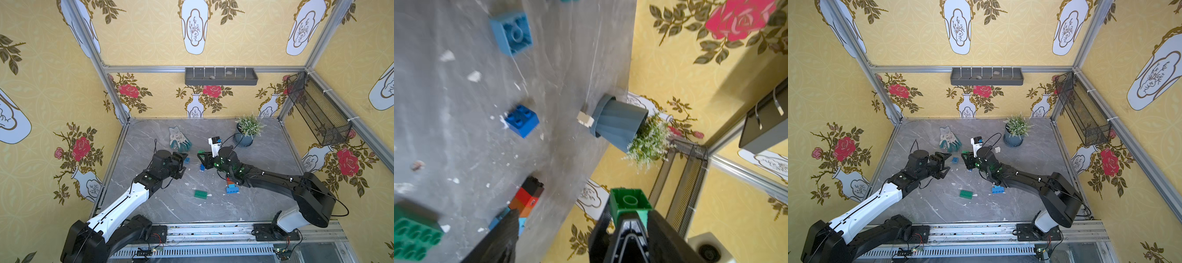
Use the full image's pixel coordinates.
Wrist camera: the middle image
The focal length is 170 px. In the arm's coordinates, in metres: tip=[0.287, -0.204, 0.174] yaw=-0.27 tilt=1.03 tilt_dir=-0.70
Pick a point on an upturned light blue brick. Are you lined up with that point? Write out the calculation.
Upturned light blue brick: at (513, 32)
Where the gripper would land if lowered straight down: (429, 103)
Error right in the picture ≈ 0.093 m
Error up in the picture ≈ 0.031 m
Picture right, in the arm's axes = (cos(yaw), sin(yaw)) = (cos(-0.27), sin(-0.27)) = (0.964, -0.267)
Picture up, in the arm's axes = (-sin(yaw), cos(yaw)) = (0.267, 0.964)
Move = error right * picture right + error up * picture up = 0.093 * (0.964, -0.267) + 0.031 * (0.267, 0.964) = (0.098, 0.005) m
Goal = tip + move = (0.287, -0.204) + (0.098, 0.005) = (0.385, -0.199) m
Distance to move = sqrt(0.098^2 + 0.005^2) = 0.098 m
Lined up (within 0.02 m)? 0.098 >= 0.02, so no
